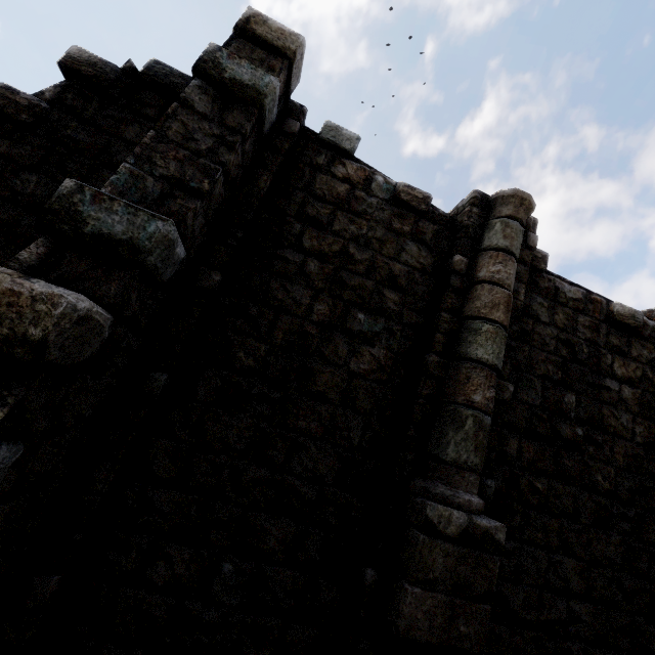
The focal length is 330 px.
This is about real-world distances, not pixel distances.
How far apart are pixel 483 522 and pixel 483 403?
4.33 feet

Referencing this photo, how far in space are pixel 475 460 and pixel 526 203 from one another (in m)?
4.02

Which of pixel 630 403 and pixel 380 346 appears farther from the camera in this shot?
pixel 630 403

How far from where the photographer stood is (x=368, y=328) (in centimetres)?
469

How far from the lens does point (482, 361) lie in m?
4.30

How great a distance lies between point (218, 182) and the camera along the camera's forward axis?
354cm

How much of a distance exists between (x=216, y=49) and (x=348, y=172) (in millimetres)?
2314

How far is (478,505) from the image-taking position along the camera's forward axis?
3746 millimetres

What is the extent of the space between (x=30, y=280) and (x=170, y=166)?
1879 mm

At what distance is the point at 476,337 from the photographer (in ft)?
14.5

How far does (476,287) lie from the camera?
4805 millimetres

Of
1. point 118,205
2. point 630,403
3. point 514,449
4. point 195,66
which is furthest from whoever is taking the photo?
point 630,403

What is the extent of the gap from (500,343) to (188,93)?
15.9 ft

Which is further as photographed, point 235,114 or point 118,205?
point 235,114

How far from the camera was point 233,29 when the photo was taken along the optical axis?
156 inches

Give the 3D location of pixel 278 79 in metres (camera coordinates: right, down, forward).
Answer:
(-0.60, -3.05, 4.02)

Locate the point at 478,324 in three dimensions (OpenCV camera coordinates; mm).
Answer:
(2076, -35, 4504)

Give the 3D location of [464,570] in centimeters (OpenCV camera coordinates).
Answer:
(143, 254, 342)

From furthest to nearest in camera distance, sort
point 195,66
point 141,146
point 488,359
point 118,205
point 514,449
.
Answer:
1. point 514,449
2. point 488,359
3. point 195,66
4. point 141,146
5. point 118,205

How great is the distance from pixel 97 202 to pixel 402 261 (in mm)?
3901

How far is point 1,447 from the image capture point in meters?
1.89

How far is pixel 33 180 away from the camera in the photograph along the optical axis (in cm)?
401

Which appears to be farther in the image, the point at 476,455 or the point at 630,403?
the point at 630,403
